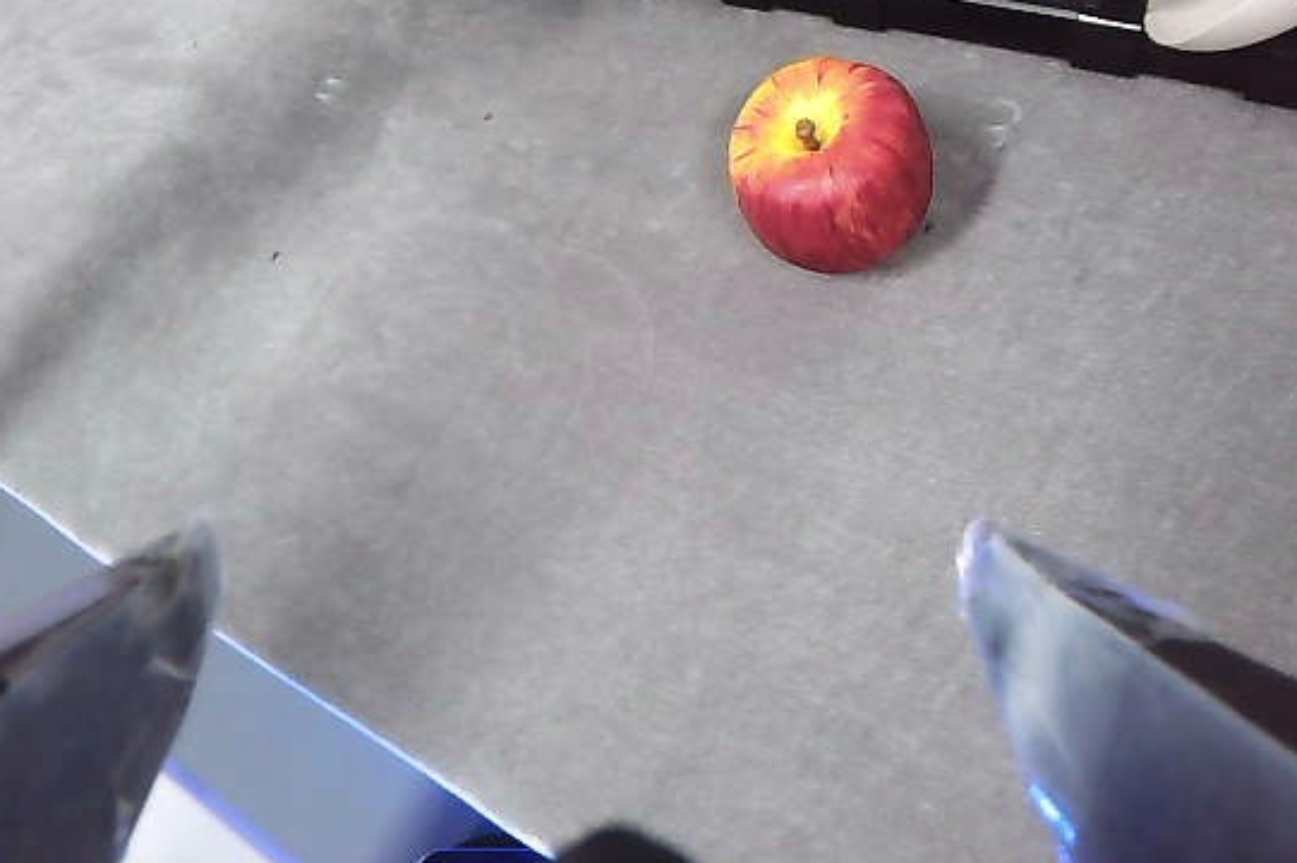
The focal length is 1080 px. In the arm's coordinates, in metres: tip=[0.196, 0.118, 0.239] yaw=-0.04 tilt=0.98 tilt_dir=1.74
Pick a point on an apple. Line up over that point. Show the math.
Apple: at (828, 142)
Spot straight below the gripper: (828, 841)
Error right in the image ≈ 0.032 m
Error up in the image ≈ 0.202 m
Image right, in the arm's axes = (cos(yaw), sin(yaw)) = (cos(-0.04), sin(-0.04)) = (0.999, -0.040)
Image up, in the arm's axes = (-sin(yaw), cos(yaw)) = (0.040, 0.999)
Move = error right × image right + error up × image up = 0.032 × (0.999, -0.040) + 0.202 × (0.040, 0.999) = (0.040, 0.201) m
New position = tip + move = (0.196, 0.118) + (0.040, 0.201) = (0.236, 0.319) m
Distance to move = √(0.040² + 0.201²) = 0.205 m
Already lined up (within 0.02 m)? 0.205 ≥ 0.02, so no
